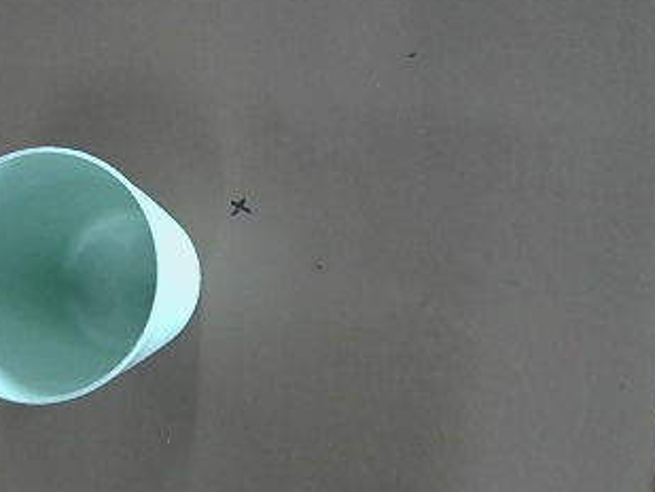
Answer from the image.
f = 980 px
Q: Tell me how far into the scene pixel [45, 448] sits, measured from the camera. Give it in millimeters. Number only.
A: 373
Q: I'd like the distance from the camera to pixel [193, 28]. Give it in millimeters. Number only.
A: 372
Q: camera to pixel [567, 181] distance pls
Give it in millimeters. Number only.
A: 352
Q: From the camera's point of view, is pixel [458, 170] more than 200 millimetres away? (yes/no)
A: yes
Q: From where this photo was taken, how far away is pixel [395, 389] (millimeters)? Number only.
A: 357
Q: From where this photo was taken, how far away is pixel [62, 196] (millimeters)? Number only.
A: 337
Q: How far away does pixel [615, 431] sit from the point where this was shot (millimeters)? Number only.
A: 346
